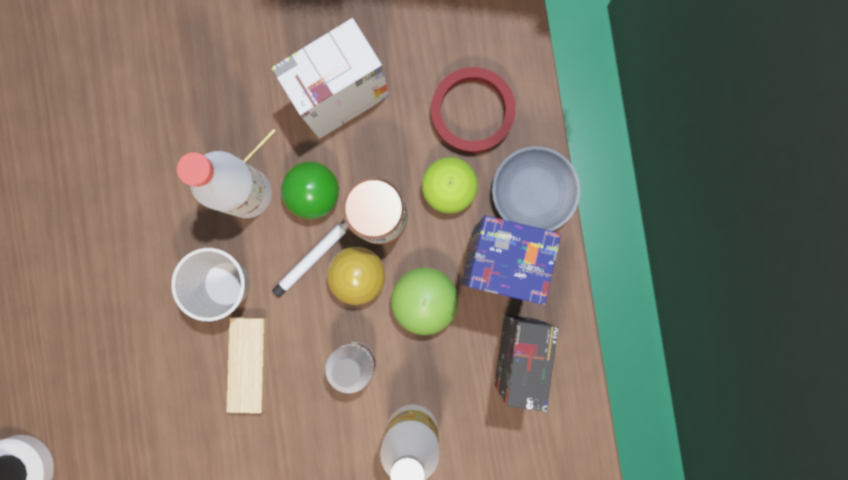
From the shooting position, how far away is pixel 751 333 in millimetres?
1266

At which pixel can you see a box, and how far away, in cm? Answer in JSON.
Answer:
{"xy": [525, 362], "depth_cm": 85.2}

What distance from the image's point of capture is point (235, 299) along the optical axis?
1.019m

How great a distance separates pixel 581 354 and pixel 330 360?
0.299m

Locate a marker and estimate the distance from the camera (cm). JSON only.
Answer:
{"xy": [310, 259], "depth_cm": 101.2}

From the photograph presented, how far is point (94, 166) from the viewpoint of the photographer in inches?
40.61

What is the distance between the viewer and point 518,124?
40.53 inches

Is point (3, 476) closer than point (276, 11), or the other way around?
point (3, 476)

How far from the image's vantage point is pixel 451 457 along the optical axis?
1.013 meters

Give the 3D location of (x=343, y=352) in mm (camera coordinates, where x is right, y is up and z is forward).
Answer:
(-87, -122, 933)

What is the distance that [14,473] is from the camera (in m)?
0.954

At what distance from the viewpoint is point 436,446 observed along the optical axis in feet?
2.865

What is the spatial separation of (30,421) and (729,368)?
1027 millimetres

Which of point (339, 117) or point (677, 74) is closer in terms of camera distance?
point (339, 117)

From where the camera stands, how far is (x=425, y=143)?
1.029m

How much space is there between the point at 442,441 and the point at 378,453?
7.7cm

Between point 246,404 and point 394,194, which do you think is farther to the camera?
point 246,404

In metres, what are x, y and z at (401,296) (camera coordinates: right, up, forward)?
(-0.025, -0.063, 0.959)

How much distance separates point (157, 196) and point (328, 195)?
0.218 m
